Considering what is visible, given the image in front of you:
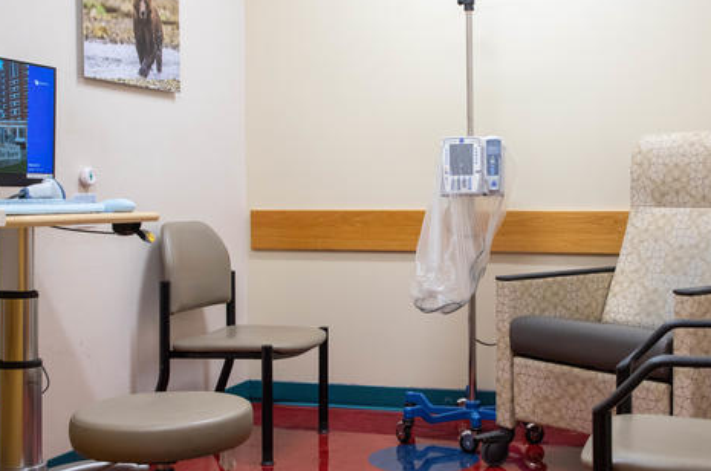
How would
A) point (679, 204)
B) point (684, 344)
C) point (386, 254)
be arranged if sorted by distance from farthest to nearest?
1. point (386, 254)
2. point (679, 204)
3. point (684, 344)

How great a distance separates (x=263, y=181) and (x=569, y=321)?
1774mm

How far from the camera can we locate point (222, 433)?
1.87 m

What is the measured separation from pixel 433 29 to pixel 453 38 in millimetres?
101

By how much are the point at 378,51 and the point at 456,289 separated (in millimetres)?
1249

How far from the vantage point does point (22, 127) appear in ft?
8.04

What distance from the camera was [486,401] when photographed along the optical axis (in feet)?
12.3

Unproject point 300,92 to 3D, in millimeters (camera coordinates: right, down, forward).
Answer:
(-252, -659, 4040)

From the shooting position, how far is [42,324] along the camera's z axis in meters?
2.93

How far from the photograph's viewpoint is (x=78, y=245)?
307 cm

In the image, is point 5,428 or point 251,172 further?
point 251,172

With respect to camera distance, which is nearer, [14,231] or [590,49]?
[14,231]

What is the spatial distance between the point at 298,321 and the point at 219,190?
2.33ft

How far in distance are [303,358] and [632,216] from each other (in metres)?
1.65

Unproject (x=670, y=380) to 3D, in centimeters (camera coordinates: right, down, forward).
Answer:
(92, 42, 251)

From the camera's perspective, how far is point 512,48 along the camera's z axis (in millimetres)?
3674

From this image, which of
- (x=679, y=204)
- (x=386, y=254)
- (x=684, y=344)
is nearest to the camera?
(x=684, y=344)

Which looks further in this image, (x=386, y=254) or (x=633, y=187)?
(x=386, y=254)

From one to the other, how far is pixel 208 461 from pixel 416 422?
0.90 m

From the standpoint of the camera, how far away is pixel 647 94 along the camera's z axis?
3.48 m

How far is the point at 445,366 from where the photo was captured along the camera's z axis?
151 inches

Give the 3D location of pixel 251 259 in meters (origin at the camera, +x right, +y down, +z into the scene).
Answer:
(-0.48, 0.11, 4.15)

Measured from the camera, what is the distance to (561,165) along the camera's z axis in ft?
11.8
